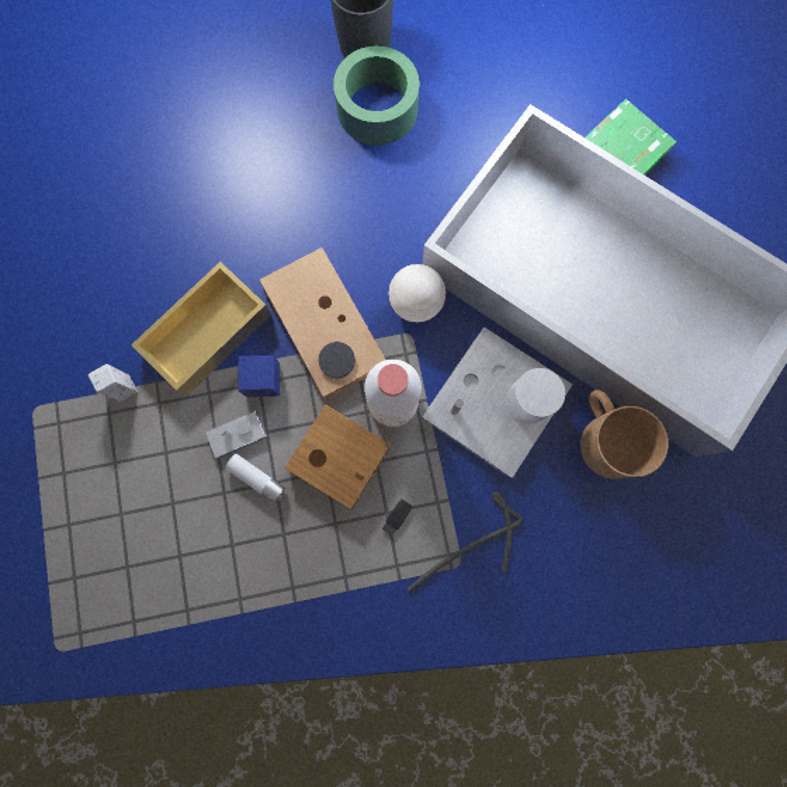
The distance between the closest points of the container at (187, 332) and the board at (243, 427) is 5.2 centimetres.
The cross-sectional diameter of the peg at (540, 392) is 5.3 centimetres.
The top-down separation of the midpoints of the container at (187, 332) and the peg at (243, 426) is 12.8 centimetres.
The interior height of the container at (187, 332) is 3.1 centimetres.
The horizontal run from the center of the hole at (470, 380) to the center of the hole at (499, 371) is 3.5 centimetres.
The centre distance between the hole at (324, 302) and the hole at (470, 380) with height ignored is 19.7 centimetres.
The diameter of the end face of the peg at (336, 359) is 4.2 centimetres.
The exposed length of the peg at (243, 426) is 0.7 centimetres.
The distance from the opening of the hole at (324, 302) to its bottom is 1.5 centimetres.
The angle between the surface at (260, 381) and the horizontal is 1 degree.
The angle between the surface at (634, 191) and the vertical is 0 degrees.
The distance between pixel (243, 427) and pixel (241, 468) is 4.7 centimetres.
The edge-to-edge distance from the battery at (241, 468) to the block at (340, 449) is 1.8 centimetres.
